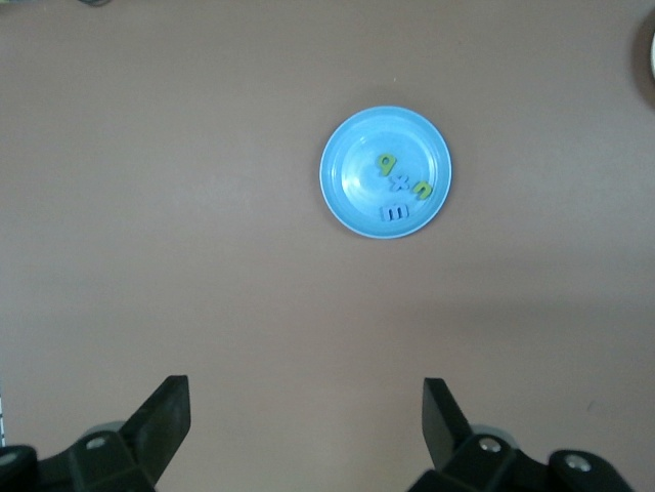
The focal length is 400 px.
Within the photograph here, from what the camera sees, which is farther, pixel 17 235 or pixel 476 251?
pixel 17 235

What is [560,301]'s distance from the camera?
619 mm

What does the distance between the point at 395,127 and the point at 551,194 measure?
260mm

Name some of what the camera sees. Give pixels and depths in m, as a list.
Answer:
- blue plate [354,194]: 0.632 m

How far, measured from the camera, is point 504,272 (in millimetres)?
624

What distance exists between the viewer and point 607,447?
0.630 m

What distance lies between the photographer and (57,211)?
696 mm

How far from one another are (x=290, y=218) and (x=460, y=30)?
1.285 feet

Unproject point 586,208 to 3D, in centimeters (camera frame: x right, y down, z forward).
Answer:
(39.3, -6.4, 60.3)

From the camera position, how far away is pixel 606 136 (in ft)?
1.942

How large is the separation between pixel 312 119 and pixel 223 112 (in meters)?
0.149

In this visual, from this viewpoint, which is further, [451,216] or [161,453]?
[451,216]

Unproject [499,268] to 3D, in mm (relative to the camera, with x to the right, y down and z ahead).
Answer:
(267, 28, 624)

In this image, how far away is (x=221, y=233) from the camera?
2.191 ft

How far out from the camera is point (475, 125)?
610 millimetres

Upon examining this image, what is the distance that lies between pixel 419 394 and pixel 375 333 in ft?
0.409

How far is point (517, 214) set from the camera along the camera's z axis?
614 mm
